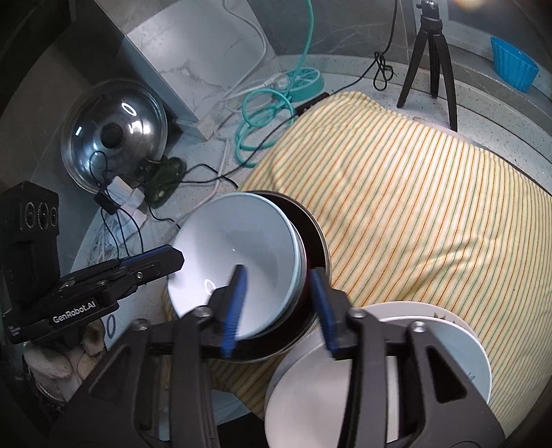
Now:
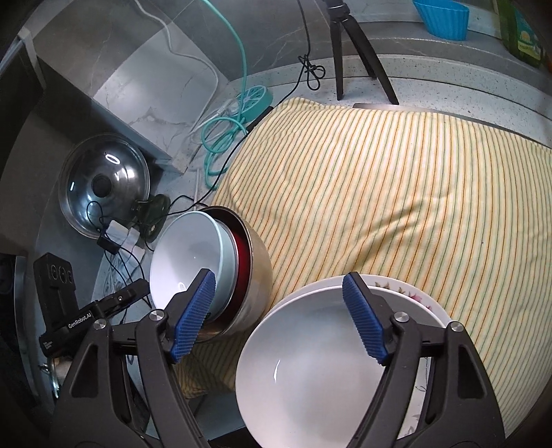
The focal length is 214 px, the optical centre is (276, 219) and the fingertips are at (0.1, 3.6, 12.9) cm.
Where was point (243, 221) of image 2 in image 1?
[312, 218]
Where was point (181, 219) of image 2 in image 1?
[228, 199]
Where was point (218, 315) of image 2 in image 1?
[273, 328]
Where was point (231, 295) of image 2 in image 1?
[294, 306]
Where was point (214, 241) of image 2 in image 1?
[274, 234]
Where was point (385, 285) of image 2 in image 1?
[442, 317]
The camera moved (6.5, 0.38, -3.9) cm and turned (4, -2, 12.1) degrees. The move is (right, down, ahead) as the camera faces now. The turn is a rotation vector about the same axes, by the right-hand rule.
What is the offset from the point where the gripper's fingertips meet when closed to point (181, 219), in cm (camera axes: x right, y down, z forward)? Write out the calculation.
Match in image 1: (228, 199)
Lens distortion: too large to triangulate
Depth by eye: about 20.3 cm
Right of the camera: about -9.7 cm
Down from the camera: about 0.0 cm
Offset = (right, down, depth) - fingertips = (-9.7, 0.0, 20.3) - (0.1, 3.6, 12.9) = (-9.8, -3.6, 7.4) cm
If I closed now, would that point be between the fingertips? no
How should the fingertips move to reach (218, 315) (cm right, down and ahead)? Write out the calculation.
Match in image 1: (273, 328)
Lens distortion: too large to triangulate
Depth by eye: about 16.1 cm
Right of the camera: about -4.8 cm
Down from the camera: about 8.0 cm
Offset = (right, down, depth) - fingertips = (-4.8, 8.0, 16.1) - (0.1, 3.6, 12.9) = (-4.9, 4.4, 3.2) cm
If I closed now, would that point be between the fingertips? no
